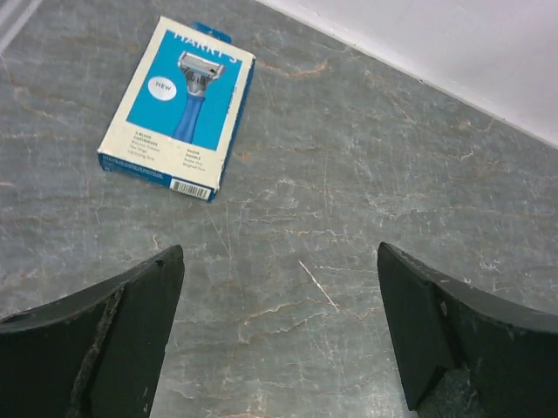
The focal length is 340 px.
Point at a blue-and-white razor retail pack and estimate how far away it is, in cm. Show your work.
Location: (179, 104)
Endpoints: (126, 89), (238, 124)
Span in pixels = √((238 - 126)² + (124 - 89)²) = 117 px
Real span ≈ 11.6 cm
Depth = focal length · real span / span in pixels = 340 · 11.6 / 117 = 33.7 cm
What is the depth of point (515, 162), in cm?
59.6
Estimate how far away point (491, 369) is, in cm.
6.9
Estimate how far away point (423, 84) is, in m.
0.579
